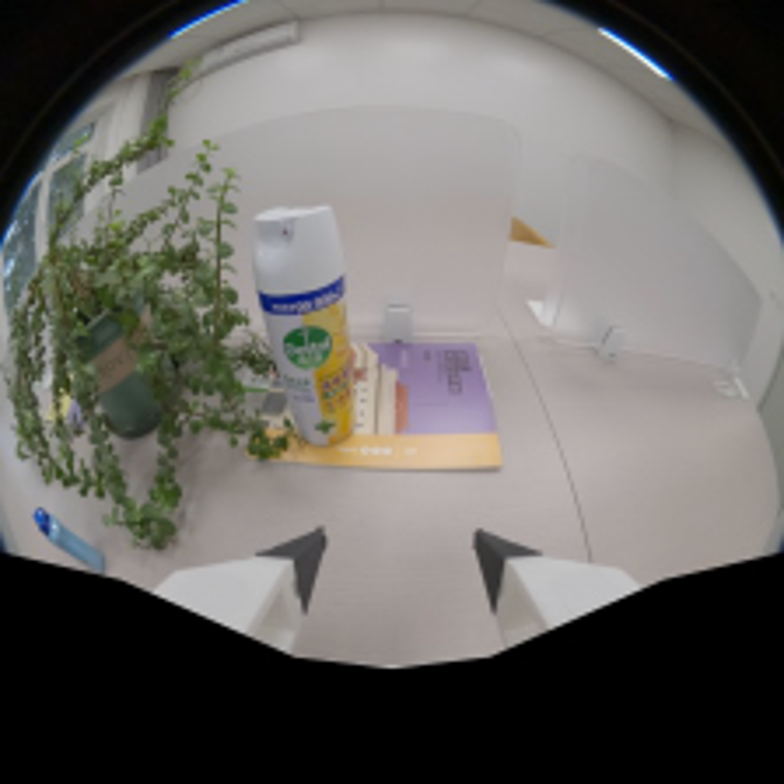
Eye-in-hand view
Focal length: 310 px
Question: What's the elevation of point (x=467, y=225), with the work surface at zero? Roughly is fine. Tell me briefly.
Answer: It's 16 centimetres up.

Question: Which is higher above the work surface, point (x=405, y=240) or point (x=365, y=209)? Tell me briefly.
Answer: It's point (x=365, y=209).

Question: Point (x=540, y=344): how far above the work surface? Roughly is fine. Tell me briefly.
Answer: It's 0 centimetres up.

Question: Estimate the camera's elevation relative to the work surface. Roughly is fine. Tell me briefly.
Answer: The camera is at 25 centimetres.

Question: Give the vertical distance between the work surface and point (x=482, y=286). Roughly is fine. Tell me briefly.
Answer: Its height is 8 centimetres.

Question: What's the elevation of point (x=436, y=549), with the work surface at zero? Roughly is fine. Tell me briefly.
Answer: It's 0 centimetres up.

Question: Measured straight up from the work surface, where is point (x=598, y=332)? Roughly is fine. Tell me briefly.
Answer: Its height is 4 centimetres.

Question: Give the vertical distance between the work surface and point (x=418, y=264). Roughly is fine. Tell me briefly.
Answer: Its height is 11 centimetres.

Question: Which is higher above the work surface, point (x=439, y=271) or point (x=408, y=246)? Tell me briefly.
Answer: It's point (x=408, y=246).

